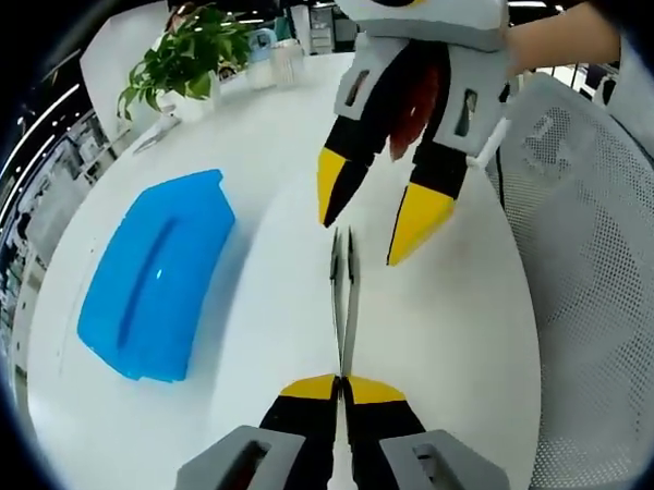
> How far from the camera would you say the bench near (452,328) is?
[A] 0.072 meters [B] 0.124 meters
[B] 0.124 meters
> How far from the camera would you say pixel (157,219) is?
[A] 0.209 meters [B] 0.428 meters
[A] 0.209 meters
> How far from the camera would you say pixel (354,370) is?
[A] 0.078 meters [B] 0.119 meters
[B] 0.119 meters
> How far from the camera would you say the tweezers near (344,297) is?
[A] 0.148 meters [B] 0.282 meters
[A] 0.148 meters
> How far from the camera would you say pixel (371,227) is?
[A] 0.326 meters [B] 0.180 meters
[B] 0.180 meters
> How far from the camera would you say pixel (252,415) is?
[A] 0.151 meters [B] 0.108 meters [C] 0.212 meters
[B] 0.108 meters
